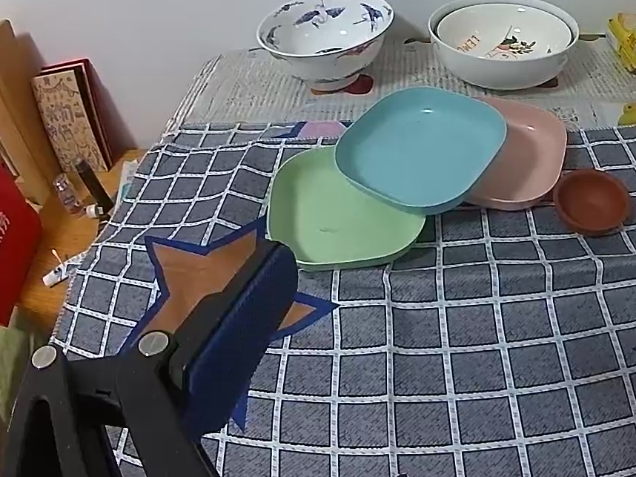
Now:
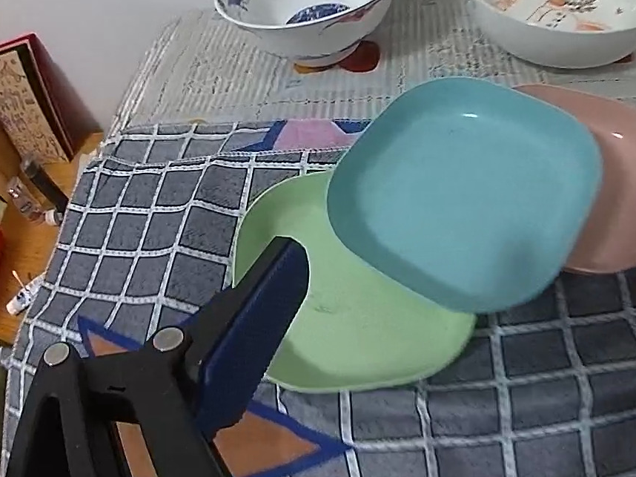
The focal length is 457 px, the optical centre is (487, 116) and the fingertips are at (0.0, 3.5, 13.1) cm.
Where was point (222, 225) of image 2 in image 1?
[260, 181]
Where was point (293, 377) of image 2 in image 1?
[303, 263]
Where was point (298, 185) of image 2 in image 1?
[315, 154]
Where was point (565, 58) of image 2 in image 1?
[502, 82]
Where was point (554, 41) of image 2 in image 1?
[494, 69]
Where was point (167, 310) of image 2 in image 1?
[218, 226]
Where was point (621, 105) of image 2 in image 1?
[536, 108]
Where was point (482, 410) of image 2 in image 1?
[425, 281]
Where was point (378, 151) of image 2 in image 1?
[368, 132]
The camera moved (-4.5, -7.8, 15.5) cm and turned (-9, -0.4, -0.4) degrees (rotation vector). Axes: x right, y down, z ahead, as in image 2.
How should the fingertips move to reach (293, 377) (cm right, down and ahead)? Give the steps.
Match in image 1: (303, 263)
Lens distortion: too large to triangulate
Estimated depth ≈ 20.4 cm
Right of the camera ≈ -10.6 cm
Down from the camera ≈ 14.3 cm
Offset = (right, down, depth) - fingertips = (-10.6, 14.3, 20.4) - (0.0, 3.5, 13.1) = (-10.6, 10.8, 7.3) cm
Between the fingers? no
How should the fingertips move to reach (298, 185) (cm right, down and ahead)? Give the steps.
Match in image 1: (315, 154)
Lens distortion: significant, but it mostly cancels in the depth
Without the rotation = (315, 154) rotated by (9, 0.4, 0.4) degrees = (319, 81)
Disparity in y = 81 - 185 = -104 px
Pixels from centre = 81 - 116 = -35 px
Depth = (focal length · move down - pixels from centre · move ahead) / disparity = (457 · (-7.8) - (-35) · 15.5) / (-104) = (-3564.6 - (-542.5)) / (-104) = -3022.1 / (-104) = 29.1 cm
Right of the camera ≈ -12.9 cm
Down from the camera ≈ 4.7 cm
Offset = (right, down, depth) - fingertips = (-12.9, 4.7, 29.1) - (0.0, 3.5, 13.1) = (-12.9, 1.2, 16.0) cm
Between the fingers? no
